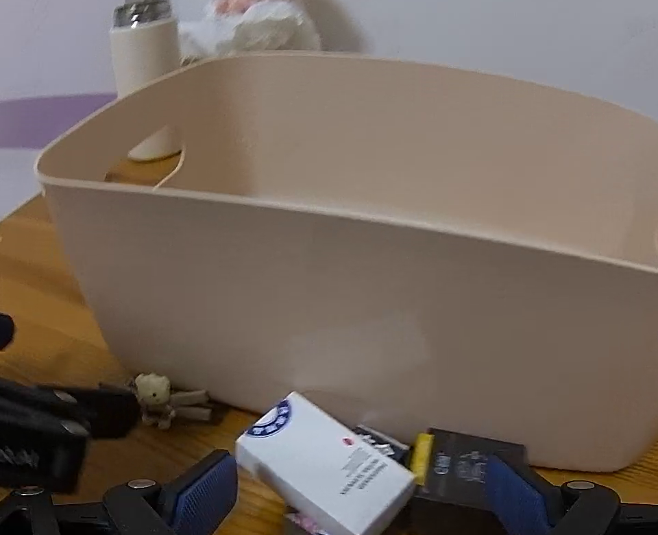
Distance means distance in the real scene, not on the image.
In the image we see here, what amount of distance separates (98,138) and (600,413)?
0.252m

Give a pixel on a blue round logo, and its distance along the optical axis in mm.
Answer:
(282,418), 180 mm

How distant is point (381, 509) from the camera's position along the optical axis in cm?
14.9

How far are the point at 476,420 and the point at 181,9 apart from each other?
72.8cm

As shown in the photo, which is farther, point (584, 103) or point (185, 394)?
point (584, 103)

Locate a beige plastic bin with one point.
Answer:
(413, 299)

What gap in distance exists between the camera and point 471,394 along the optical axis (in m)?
0.168

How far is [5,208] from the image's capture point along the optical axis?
0.880 meters

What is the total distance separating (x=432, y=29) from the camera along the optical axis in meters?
0.583

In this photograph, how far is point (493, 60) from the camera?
1.891ft

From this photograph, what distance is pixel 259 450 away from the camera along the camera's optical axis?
0.169 metres

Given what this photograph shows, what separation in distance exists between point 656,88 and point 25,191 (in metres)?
1.015

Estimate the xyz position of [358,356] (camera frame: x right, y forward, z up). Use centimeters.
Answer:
(1.0, 17.1, -3.0)

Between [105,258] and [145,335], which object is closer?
[105,258]

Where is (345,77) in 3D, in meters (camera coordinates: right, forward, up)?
(0.008, 0.314, 0.123)

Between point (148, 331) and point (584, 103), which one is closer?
point (148, 331)

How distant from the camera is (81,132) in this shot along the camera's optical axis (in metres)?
0.218

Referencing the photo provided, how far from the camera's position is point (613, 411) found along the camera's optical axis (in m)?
0.157
